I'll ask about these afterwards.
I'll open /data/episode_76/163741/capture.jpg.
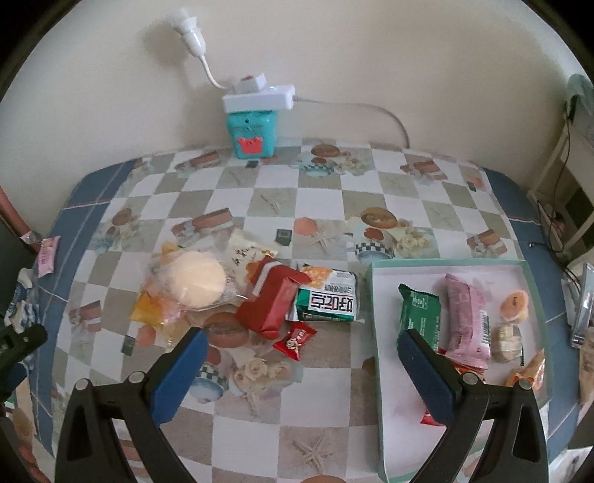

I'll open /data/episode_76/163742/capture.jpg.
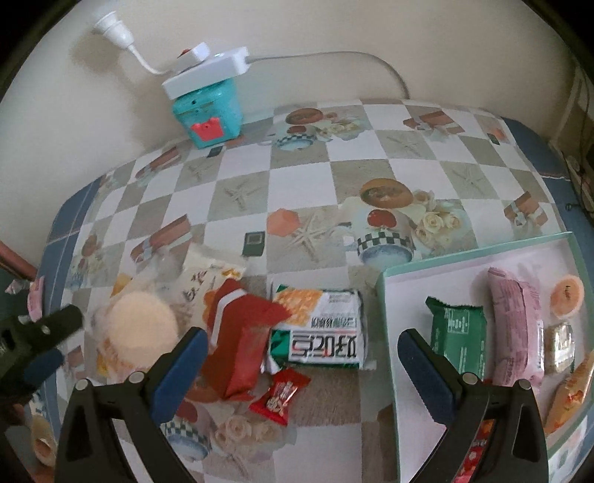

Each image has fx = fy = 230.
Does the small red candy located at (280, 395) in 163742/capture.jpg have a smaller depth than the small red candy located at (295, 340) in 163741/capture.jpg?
yes
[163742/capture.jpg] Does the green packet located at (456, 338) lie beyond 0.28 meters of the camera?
no
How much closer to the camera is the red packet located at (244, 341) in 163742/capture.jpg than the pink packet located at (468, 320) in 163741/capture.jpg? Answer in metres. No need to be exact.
0.06 meters
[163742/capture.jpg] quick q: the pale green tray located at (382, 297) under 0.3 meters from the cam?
yes
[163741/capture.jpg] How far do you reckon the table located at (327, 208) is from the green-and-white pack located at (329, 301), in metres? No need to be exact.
0.14 meters
